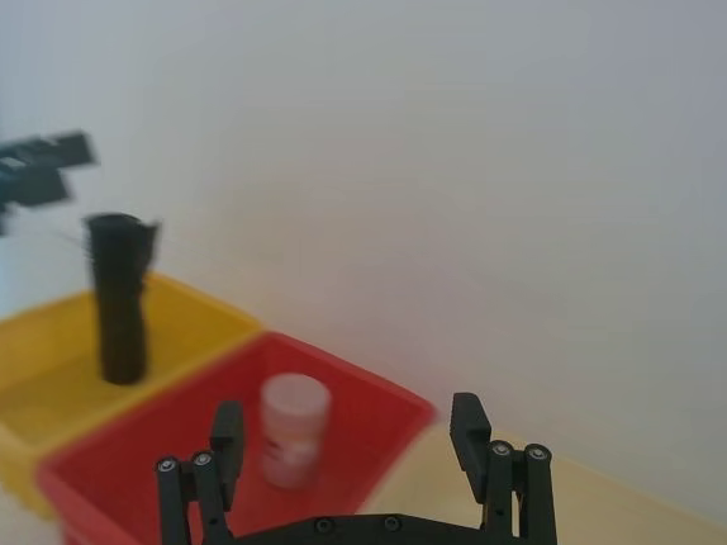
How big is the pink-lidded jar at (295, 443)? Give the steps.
True span ≈ 8.5 cm
Edge pixels: (295, 373), (295, 487)
Span in pixels = 487 − 373 = 114 px
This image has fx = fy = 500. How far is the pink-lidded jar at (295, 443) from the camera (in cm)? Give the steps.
Distance from the camera = focal length × true span ÷ span in pixels = 500 × 8.5 ÷ 114 = 37.3 cm
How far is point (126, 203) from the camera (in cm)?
57.9
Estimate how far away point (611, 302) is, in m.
0.357
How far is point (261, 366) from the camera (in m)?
0.442
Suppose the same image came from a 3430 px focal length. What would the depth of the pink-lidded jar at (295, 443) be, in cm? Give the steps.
Distance from the camera = focal length × true span ÷ span in pixels = 3430 × 8.5 ÷ 114 = 255.7 cm
